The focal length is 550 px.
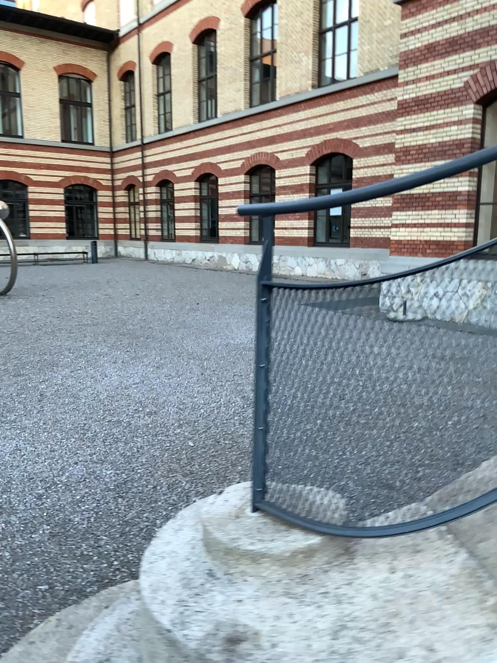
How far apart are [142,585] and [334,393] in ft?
2.38

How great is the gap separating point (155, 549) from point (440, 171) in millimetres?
1272

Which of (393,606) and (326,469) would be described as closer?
(393,606)

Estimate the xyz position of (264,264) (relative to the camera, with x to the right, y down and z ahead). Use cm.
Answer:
(4, -16, 146)

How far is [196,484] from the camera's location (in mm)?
3371

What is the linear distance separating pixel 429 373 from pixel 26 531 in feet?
7.89

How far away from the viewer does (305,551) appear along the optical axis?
149 centimetres

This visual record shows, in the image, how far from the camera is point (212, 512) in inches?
64.0

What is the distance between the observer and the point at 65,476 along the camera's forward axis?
346cm

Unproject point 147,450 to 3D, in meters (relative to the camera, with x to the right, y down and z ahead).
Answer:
(-0.69, 0.87, 3.81)

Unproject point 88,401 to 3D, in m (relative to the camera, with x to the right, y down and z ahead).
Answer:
(-1.39, 0.67, 4.80)

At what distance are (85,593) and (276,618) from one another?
145cm

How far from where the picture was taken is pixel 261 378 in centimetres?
155

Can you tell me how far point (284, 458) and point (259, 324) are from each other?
394 millimetres

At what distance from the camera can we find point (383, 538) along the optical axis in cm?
151

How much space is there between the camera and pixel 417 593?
132 cm

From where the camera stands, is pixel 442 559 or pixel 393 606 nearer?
pixel 393 606

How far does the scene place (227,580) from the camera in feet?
4.76

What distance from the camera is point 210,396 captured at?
4809mm

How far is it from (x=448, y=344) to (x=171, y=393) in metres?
3.80
